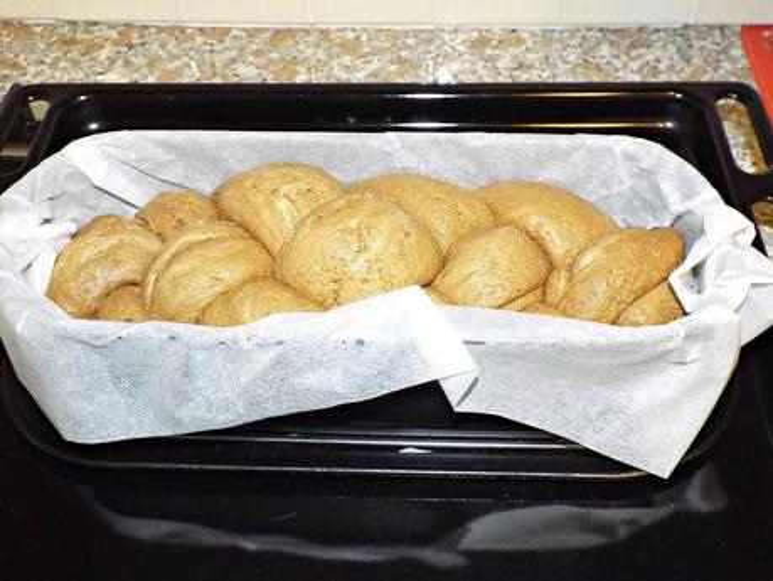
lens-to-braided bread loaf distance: 69cm
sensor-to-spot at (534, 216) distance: 74cm
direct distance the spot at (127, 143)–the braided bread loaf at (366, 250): 18cm
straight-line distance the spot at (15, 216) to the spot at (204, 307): 12cm
